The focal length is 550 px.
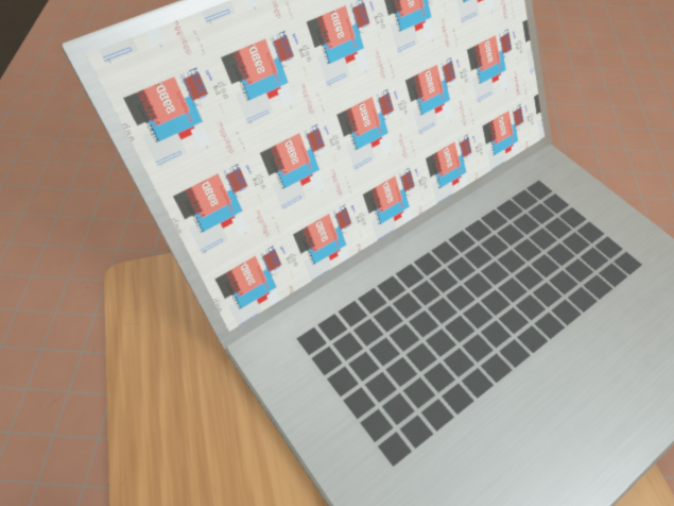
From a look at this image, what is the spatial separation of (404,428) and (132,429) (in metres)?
0.186

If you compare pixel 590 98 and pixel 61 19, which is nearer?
pixel 590 98

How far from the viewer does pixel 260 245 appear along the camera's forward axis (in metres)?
0.391

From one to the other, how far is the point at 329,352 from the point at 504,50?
0.289 metres

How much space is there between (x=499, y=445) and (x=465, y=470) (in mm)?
29

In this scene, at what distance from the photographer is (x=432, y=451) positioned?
1.184ft

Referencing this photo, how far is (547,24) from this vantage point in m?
0.650

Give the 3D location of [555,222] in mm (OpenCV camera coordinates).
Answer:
(186, -26, 466)

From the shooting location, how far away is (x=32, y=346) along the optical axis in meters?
0.412

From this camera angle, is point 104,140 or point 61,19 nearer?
point 104,140

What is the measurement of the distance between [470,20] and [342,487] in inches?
14.08

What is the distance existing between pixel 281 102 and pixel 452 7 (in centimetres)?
16.1

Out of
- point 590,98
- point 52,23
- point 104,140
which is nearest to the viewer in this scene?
point 104,140

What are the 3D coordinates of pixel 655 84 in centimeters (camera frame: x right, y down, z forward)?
(34.5, -18.2, 59.4)

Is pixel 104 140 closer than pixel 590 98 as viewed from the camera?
Yes

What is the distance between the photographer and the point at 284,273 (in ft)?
1.336

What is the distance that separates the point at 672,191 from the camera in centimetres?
50.9

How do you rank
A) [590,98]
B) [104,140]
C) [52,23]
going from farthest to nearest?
[52,23], [590,98], [104,140]

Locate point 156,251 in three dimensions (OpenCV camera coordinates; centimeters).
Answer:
(-15.2, -0.1, 46.1)

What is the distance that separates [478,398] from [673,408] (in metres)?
0.135

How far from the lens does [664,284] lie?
0.436m

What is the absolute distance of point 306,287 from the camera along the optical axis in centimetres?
42.1

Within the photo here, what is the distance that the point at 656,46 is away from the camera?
631 mm
